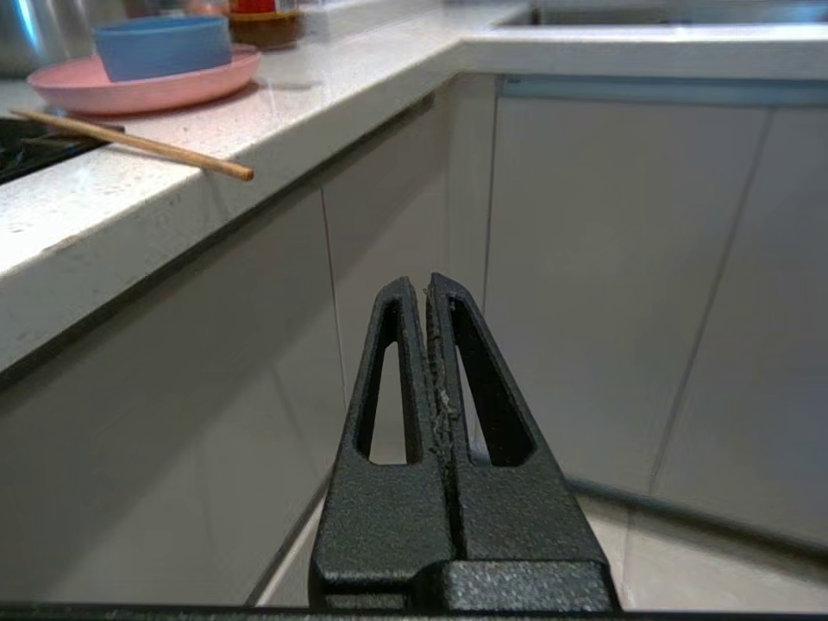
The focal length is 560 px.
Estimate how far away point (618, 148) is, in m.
0.727
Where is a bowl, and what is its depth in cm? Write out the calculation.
Location: (153, 46)
Edge pixels: (99, 55), (229, 36)
Span in pixels = √((229 − 99)² + (55 − 36)²) = 131 px
True span ≈ 11.1 cm
Depth = focal length × true span ÷ span in pixels = 560 × 11.1 ÷ 131 = 47.5 cm
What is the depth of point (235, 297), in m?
0.441
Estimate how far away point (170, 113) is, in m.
0.469
